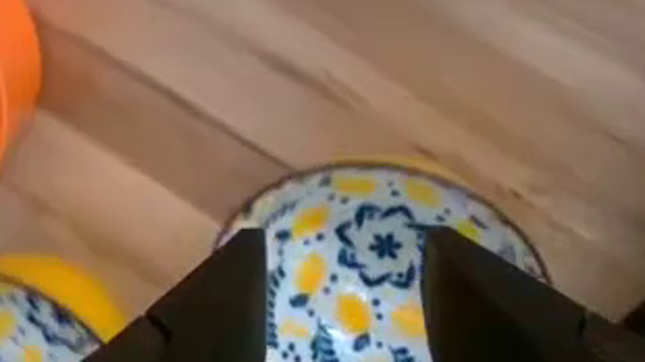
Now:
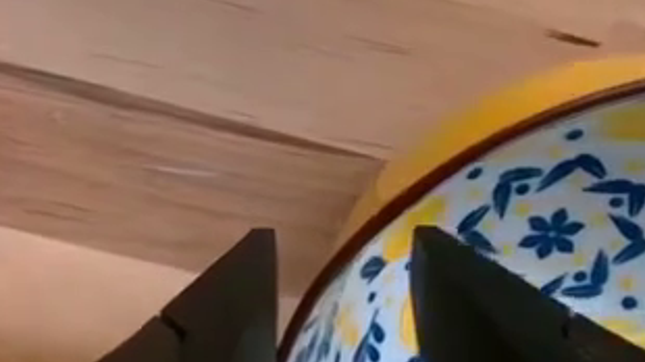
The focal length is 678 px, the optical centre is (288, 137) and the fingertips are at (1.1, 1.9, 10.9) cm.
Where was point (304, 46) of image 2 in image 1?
[288, 113]
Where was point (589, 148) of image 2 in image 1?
[403, 202]
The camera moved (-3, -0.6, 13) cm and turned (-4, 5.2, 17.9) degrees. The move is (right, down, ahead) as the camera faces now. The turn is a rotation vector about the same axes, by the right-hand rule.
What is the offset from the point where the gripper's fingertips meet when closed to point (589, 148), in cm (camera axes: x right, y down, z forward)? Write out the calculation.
Match in image 1: (403, 202)
Lens distortion: small
Corrected for the turn = (403, 202) rotated by (4, -5.2, -17.9) degrees = (348, 126)
Shift in x = 348 − 589 = -241 px
Pixels from centre = 348 − 288 = 60 px
Depth = (focal length × move right − pixels from centre × move ahead) ÷ shift = (678 × (-3) − 60 × 13) ÷ (-241) = (-2034 − 780) ÷ (-241) = -2814 ÷ (-241) = 11.7 cm
Right of the camera = (x − centre x) × depth ÷ focal length = (589 − 288) × 11.7 ÷ 678 = 5.2 cm
Down from the camera = (y − centre y) × depth ÷ focal length = (148 − 137) × 11.7 ÷ 678 = 0.2 cm
Offset = (right, down, depth) − fingertips = (5.2, 0.2, 11.7) − (1.1, 1.9, 10.9) = (4.1, -1.7, 0.8) cm
Between the fingers? maybe
